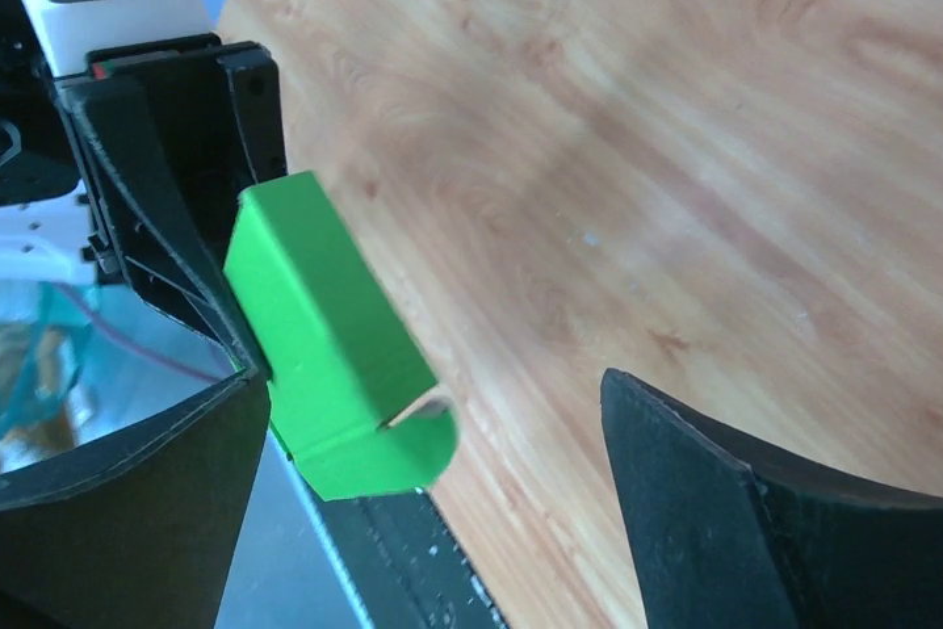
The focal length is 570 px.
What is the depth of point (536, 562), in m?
0.353
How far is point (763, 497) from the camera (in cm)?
7.0
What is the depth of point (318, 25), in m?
0.502
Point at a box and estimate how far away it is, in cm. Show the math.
Position in the image: (322, 328)
Edges: (239, 210), (406, 492)
Size in the image = sqrt((406 - 239)^2 + (492 - 210)^2) = 328 px
Physical size: about 10.1 cm
Depth = focal length * physical size / size in the image = 570 * 10.1 / 328 = 17.6 cm
